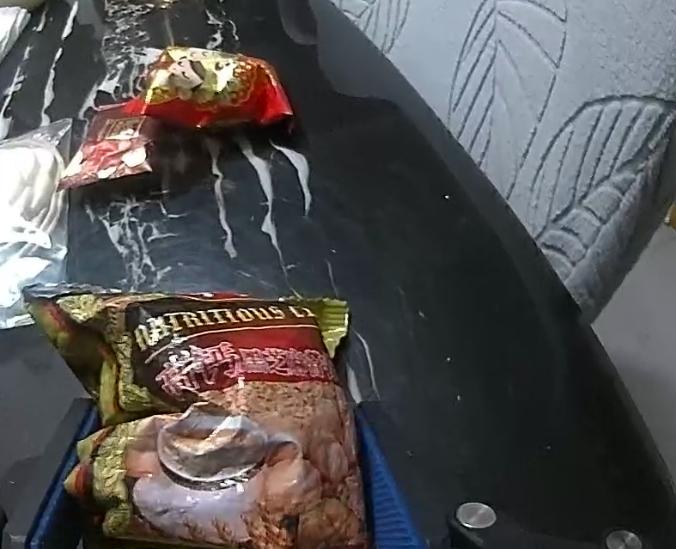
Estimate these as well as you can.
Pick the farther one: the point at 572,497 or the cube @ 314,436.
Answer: not visible
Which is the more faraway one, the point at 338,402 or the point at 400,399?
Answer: point at 400,399
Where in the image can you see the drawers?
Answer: no drawers in this image
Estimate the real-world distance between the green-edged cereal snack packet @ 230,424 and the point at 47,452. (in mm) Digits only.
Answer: 35
